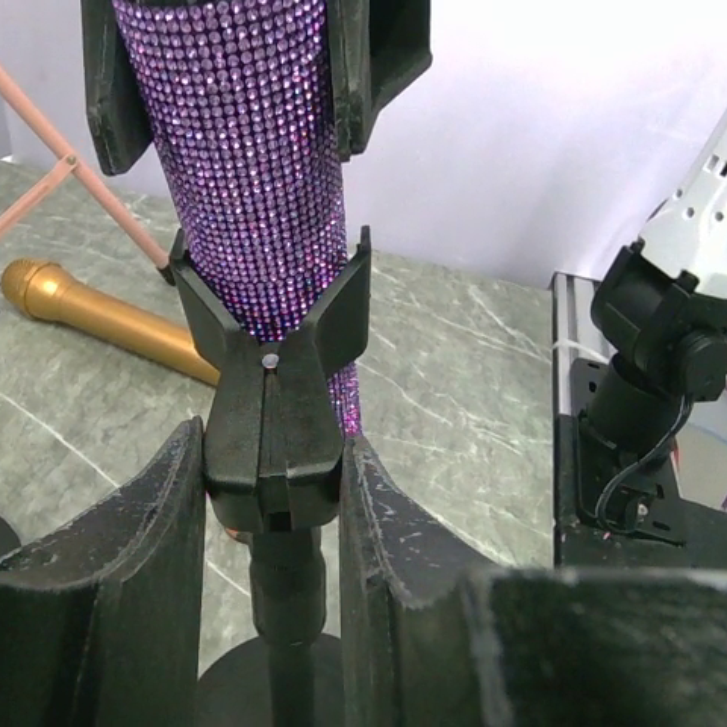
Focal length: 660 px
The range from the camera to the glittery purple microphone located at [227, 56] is 11 centimeters.
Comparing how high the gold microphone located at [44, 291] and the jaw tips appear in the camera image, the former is higher.
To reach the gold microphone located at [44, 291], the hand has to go left.
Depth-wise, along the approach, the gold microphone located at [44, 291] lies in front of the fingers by 29 centimeters.
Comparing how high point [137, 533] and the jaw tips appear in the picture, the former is lower.
